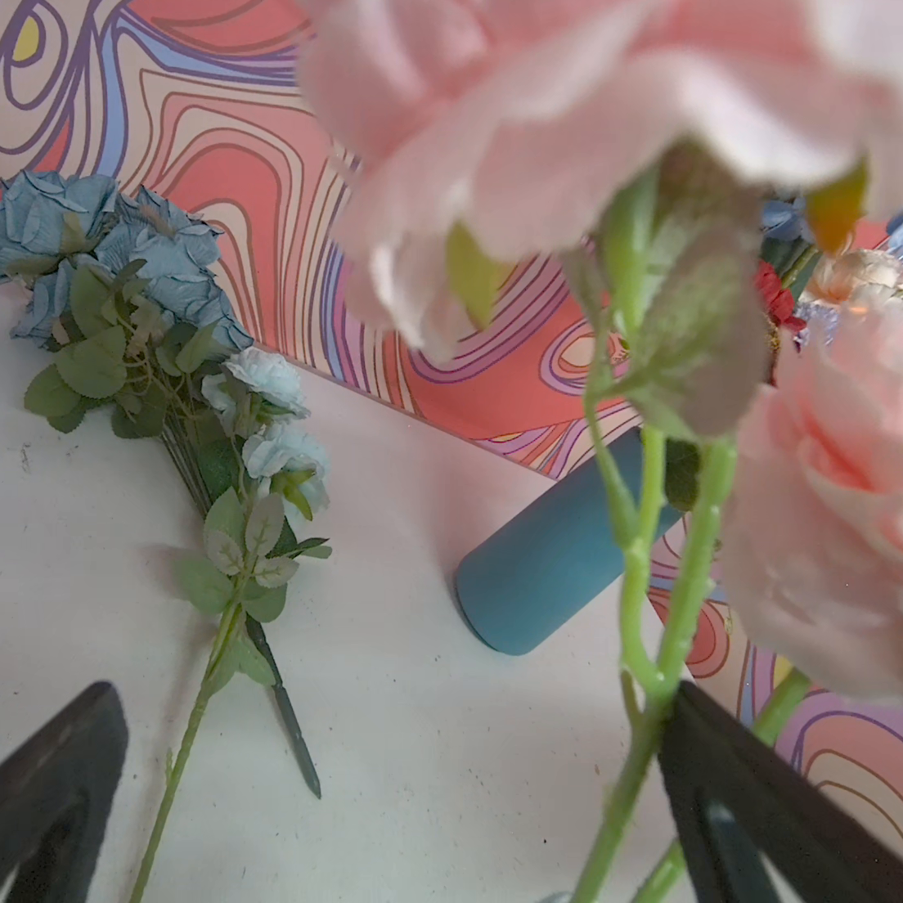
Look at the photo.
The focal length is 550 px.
Input: Do you disagree or agree: the gripper isn't to the left of the green leaf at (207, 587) in the wrist camera image.
Output: agree
Input: Starting at the middle of the photo, does the path to the green leaf head away from or towards the right border?
Output: away from
Input: Advising a photographer using on-camera flash on two matching objects: which risks being overexposed, the green leaf or the blue vase?
Output: the green leaf
Input: A stop to keep the blue vase from being shoved away by the gripper should go on which side of the blue vase, left or right, in the camera's view?
Output: right
